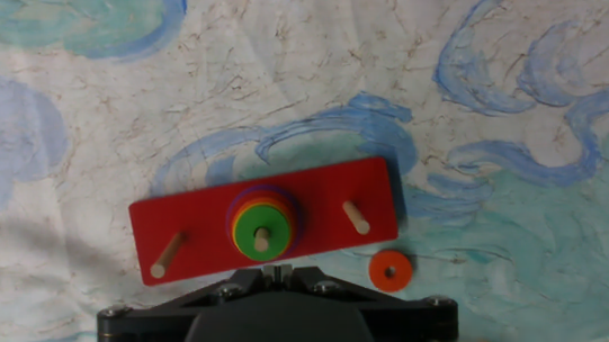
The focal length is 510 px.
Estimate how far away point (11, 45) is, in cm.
34.9
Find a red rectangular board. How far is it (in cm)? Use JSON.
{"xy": [322, 212], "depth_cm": 34.8}
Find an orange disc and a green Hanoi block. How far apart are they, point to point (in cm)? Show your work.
Orange disc: at (388, 269), depth ≈ 36.0 cm
Green Hanoi block: at (261, 232), depth ≈ 30.6 cm
Offset in the image plane ≈ 9.5 cm
Depth offset = 36.0 - 30.6 = 5.4 cm
Straight-line distance = √(offset in the image plane² + depth offset²) = √(9.5² + 5.4²) = 10.9 cm
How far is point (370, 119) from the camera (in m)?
0.355
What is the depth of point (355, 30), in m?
0.352
